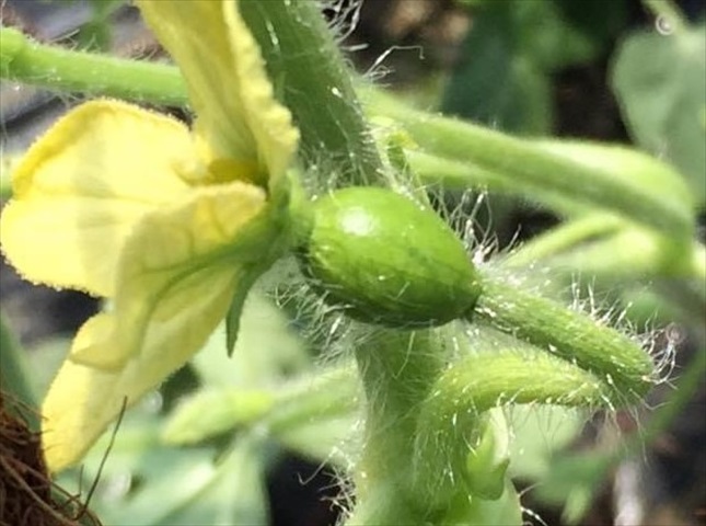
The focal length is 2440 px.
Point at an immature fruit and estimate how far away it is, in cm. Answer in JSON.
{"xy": [389, 260], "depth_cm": 16.0}
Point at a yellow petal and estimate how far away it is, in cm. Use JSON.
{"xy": [157, 310], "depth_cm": 16.0}
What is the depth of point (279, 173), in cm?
15.9
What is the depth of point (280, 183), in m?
0.16
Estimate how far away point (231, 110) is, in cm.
15.9
